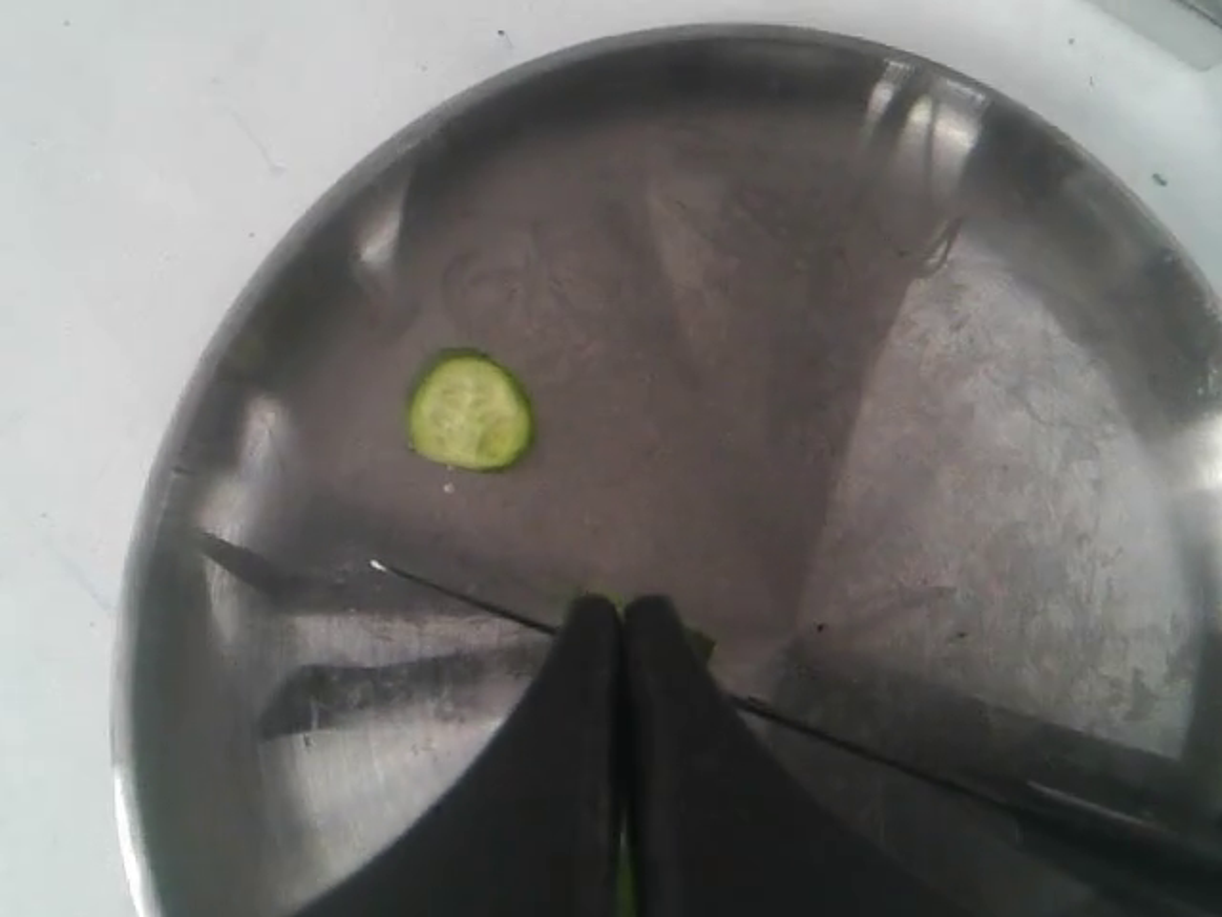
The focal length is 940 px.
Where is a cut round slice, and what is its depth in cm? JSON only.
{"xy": [472, 409], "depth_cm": 19.6}
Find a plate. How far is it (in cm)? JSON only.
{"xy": [917, 383], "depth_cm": 22.9}
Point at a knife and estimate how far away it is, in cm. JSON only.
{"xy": [860, 747], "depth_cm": 21.1}
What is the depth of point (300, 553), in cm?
19.1
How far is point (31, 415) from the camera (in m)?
0.187
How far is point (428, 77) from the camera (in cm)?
21.7
